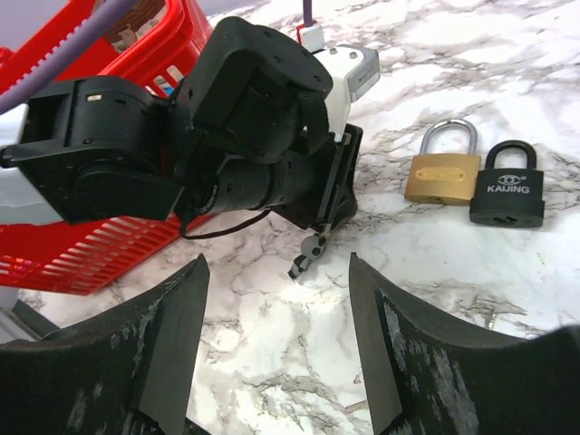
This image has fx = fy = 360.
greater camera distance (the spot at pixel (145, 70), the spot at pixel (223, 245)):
The spot at pixel (223, 245)
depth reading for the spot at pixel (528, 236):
12 inches
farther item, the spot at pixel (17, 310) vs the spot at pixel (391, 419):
The spot at pixel (17, 310)
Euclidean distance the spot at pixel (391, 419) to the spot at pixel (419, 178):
12 inches
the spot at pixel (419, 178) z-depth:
14 inches
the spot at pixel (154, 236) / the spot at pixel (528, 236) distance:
17 inches
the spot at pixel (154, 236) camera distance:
19 inches
